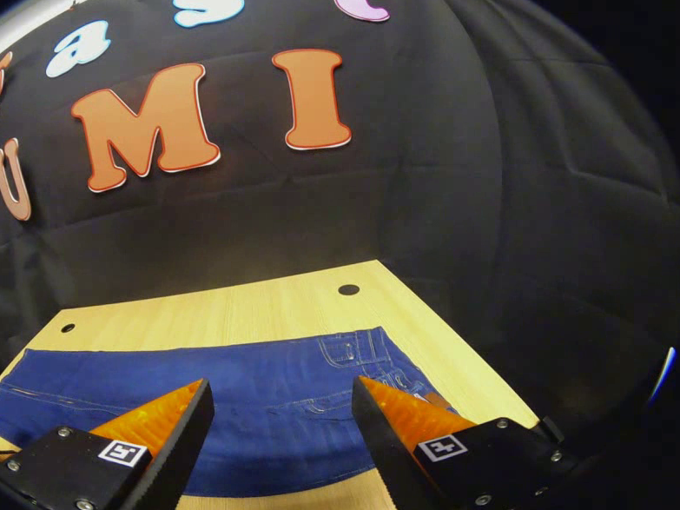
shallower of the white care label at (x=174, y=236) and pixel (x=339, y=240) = not in view
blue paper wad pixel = not in frame
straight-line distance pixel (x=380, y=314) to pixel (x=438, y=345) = 0.154 metres
